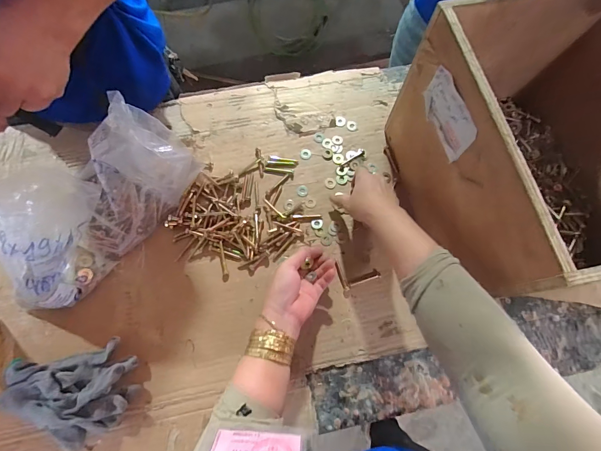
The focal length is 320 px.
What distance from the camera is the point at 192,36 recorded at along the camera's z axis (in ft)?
5.572

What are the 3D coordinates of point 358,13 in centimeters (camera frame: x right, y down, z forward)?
(43.9, -161.2, 246.4)

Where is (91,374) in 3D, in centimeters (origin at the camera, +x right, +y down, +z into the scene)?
(-28.8, 20.5, 44.6)

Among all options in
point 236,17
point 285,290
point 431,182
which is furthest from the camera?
point 236,17

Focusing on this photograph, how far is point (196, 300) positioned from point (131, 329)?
0.329 feet

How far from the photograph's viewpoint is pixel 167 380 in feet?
1.500

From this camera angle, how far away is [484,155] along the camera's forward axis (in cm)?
33.7

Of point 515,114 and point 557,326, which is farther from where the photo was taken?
point 515,114

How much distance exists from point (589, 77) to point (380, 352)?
49.8 centimetres

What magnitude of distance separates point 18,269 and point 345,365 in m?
0.435

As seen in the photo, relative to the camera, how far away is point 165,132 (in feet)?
1.586

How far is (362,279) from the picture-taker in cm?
50.1

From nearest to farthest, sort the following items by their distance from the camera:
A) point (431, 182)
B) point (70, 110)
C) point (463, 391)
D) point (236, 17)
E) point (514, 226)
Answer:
point (463, 391), point (514, 226), point (431, 182), point (70, 110), point (236, 17)

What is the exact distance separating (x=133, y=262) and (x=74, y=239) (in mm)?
95

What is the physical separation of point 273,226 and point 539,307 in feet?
1.407

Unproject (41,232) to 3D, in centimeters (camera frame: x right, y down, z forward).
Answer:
(-30.4, 0.8, 38.0)

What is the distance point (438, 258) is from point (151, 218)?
42.3 centimetres

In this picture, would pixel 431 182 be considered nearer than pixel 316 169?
Yes

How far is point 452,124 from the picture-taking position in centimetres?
37.9

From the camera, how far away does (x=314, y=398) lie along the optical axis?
17.93 inches

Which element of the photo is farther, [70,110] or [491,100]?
[70,110]

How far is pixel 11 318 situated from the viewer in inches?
19.09

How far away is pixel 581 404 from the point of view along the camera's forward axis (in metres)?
0.227
